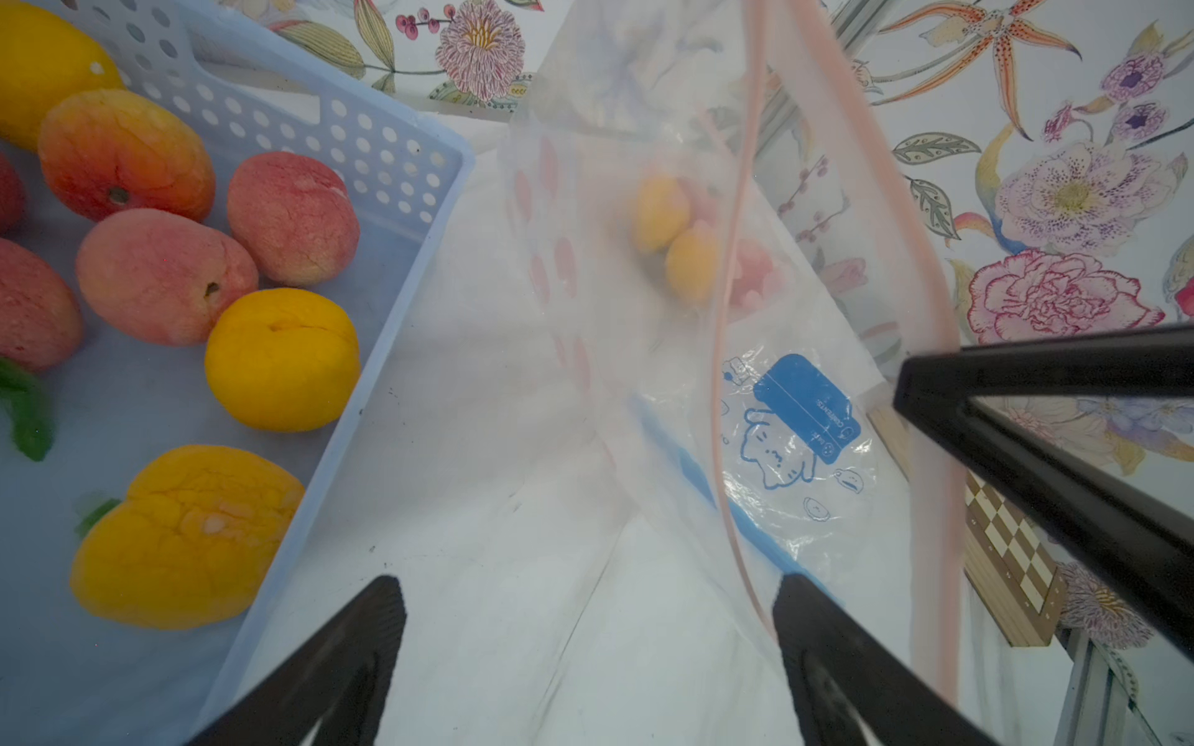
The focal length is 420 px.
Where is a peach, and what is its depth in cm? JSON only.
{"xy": [163, 270], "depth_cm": 18.0}
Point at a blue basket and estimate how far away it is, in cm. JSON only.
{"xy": [97, 679], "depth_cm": 15.7}
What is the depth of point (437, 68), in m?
0.412
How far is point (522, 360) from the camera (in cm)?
30.8
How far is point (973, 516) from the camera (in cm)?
43.7
